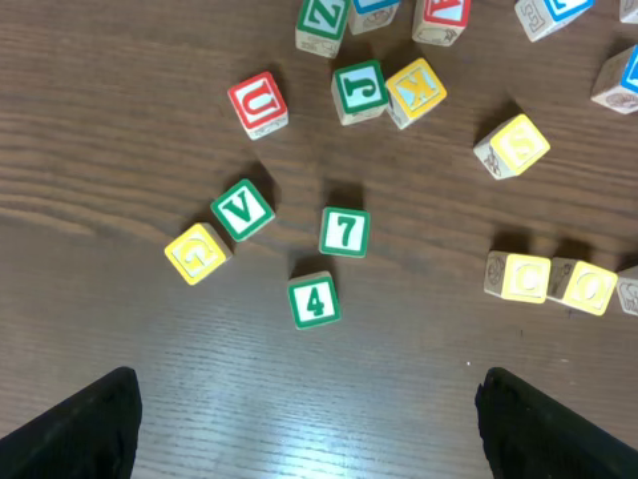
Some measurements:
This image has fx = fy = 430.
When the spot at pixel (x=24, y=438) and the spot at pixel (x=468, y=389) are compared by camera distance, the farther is the spot at pixel (x=468, y=389).
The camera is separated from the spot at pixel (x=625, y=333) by 32 cm.
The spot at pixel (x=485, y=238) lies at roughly 32 cm from the camera.
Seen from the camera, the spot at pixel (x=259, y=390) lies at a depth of 31 cm.
